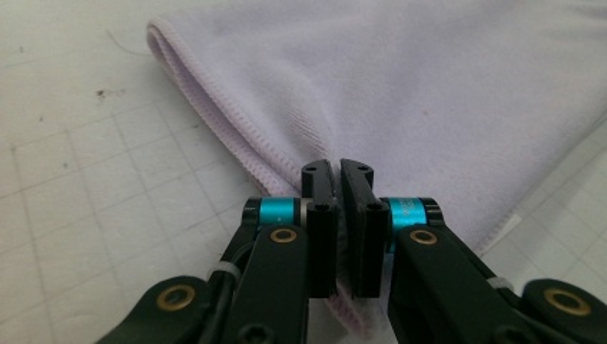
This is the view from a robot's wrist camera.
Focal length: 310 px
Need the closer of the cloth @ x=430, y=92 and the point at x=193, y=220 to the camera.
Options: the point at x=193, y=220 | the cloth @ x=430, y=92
the point at x=193, y=220

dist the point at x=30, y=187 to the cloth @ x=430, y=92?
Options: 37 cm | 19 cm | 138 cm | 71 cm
19 cm

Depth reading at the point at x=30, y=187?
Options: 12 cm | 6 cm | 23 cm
12 cm

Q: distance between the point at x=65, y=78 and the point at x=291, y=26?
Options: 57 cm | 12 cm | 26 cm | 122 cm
12 cm

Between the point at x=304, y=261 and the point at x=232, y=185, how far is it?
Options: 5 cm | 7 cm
7 cm

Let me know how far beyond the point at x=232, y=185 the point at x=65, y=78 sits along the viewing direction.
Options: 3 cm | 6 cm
3 cm

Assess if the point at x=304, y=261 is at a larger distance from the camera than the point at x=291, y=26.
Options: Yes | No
No

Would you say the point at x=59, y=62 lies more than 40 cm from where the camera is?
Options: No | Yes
No

